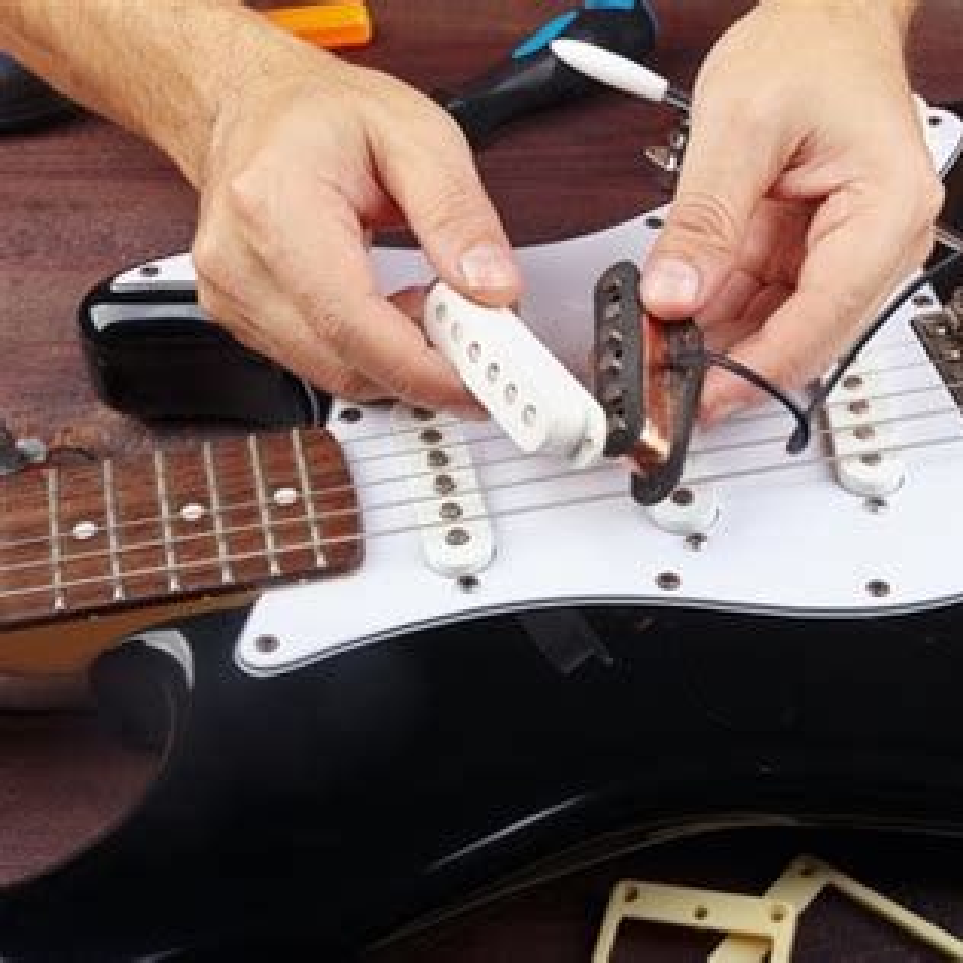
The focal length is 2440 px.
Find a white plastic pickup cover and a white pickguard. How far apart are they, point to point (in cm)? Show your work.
White plastic pickup cover: at (516, 379), depth ≈ 72.5 cm
White pickguard: at (647, 559), depth ≈ 77.5 cm
Difference across the image ≈ 6.7 cm
Depth difference = 77.5 - 72.5 = 5.0 cm
Total distance = √(difference across the image² + depth difference²) = √(6.7² + 5.0²) = 8.4 cm
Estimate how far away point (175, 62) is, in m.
0.837
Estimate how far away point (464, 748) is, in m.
0.728
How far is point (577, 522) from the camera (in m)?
0.782
